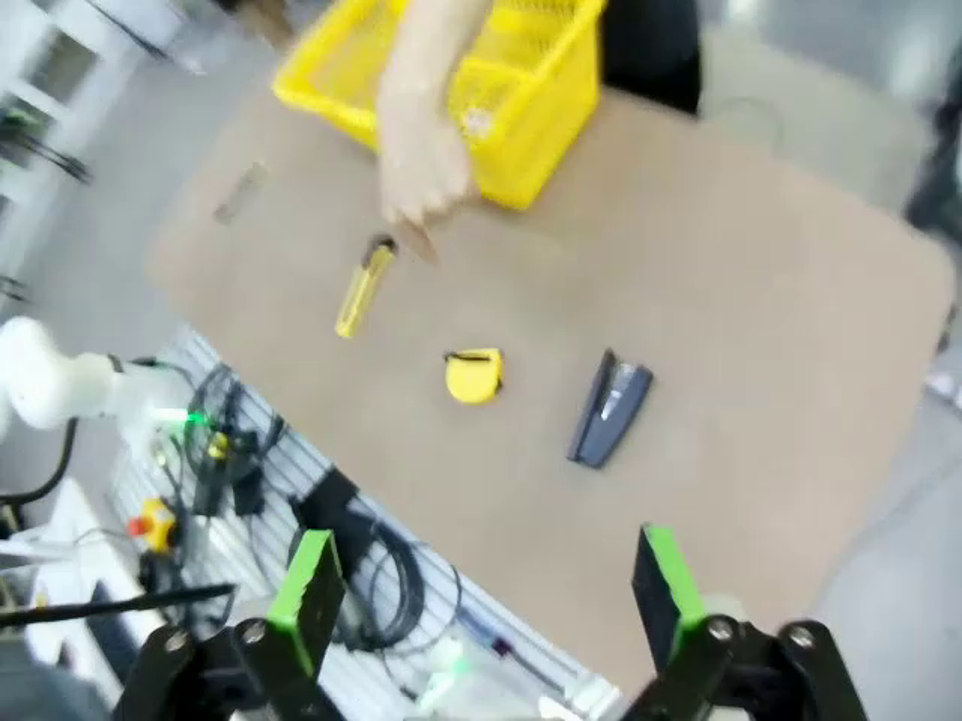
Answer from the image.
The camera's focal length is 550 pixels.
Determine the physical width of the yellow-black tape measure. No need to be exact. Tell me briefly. The width of the yellow-black tape measure is 65 mm.
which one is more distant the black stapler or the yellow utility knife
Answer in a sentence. Between the black stapler and the yellow utility knife, the object deeper in the scene is the yellow utility knife.
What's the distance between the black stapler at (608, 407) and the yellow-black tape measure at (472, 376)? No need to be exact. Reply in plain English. Straight-line distance, the black stapler to the yellow-black tape measure: 150 mm.
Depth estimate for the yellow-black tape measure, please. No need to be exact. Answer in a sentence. The camera depth at the yellow-black tape measure is 588 mm.
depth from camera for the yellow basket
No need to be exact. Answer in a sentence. Seen from the camera, the yellow basket lies at a depth of 699 mm.
